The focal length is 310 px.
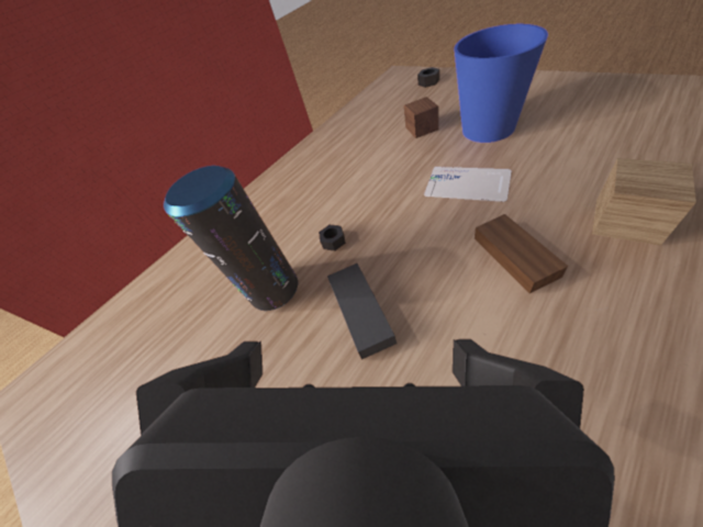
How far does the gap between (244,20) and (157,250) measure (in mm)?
537

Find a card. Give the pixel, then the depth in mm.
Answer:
(469, 183), 347 mm

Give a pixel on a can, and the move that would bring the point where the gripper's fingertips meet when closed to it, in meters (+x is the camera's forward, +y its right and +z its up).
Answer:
(232, 235), offset (0.065, -0.089, 0.068)

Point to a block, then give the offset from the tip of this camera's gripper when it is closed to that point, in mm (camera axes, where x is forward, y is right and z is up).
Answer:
[361, 312], offset (101, 6, 7)

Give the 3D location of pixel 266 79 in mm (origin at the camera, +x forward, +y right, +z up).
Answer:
(747, -207, 447)

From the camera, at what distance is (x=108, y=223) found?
1.975 feet

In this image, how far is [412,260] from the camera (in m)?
0.299

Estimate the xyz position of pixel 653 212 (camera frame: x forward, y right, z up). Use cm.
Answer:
(23.5, 23.1, 3.9)

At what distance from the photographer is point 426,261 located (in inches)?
11.60

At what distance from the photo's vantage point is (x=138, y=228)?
648mm

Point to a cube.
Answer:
(422, 116)

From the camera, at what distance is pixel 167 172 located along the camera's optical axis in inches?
25.65

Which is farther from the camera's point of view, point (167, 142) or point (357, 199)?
point (167, 142)

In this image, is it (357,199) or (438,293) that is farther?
(357,199)

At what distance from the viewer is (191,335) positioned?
304 mm

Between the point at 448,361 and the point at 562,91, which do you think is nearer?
the point at 448,361

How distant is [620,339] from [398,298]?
0.160m

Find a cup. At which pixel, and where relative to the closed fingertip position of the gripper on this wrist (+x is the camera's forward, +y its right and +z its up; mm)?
(495, 78), offset (164, 148, 241)

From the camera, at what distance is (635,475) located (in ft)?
0.563

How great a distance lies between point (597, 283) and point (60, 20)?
2.525 feet

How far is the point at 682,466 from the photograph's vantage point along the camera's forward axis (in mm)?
170

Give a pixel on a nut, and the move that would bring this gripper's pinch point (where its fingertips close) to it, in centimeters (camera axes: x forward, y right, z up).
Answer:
[331,233], offset (18.4, -2.6, 8.1)

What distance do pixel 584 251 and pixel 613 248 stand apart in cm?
2.2
